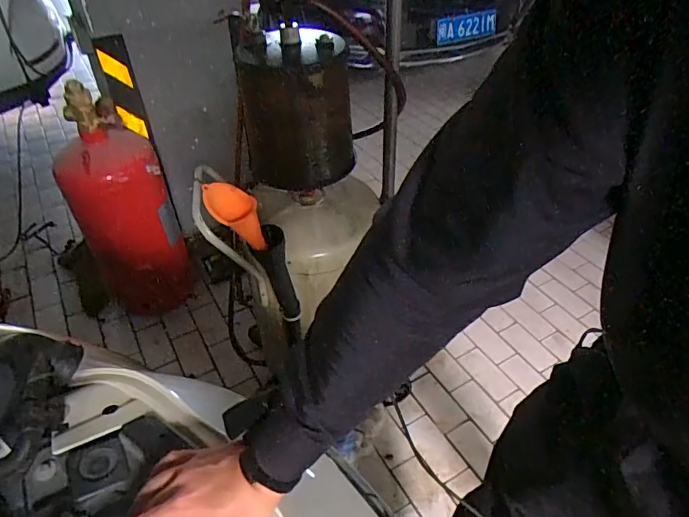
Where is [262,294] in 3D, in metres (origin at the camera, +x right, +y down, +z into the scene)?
(-0.204, 0.089, 1.213)

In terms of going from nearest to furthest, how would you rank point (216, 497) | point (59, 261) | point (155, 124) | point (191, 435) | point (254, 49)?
point (216, 497), point (191, 435), point (254, 49), point (155, 124), point (59, 261)

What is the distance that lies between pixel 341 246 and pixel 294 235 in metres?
0.112

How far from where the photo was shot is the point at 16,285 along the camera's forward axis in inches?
73.10

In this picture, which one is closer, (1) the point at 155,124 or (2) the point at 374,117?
(2) the point at 374,117

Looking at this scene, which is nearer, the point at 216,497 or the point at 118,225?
the point at 216,497

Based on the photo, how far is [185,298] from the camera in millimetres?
1980

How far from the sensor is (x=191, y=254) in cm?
183.5

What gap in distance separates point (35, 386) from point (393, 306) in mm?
494

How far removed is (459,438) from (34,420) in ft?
4.146

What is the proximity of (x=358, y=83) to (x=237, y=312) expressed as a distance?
91.3 cm

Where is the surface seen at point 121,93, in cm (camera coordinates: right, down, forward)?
(-76.7, -56.9, 166.4)

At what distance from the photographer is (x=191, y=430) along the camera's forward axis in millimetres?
557

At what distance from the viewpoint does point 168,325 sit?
1.860 m

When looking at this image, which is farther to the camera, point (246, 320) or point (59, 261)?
point (59, 261)

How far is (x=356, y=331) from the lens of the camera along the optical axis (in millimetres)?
359

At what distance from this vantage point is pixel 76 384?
640 millimetres

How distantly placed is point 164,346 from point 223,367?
0.767ft

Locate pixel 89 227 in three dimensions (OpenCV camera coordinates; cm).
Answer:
(-89.8, -11.1, 170.1)

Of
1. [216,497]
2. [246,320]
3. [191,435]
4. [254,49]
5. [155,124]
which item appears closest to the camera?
[216,497]

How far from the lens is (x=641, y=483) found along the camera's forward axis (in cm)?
46.5

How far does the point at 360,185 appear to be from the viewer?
122.1 centimetres

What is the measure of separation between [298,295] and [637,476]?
79.7 centimetres
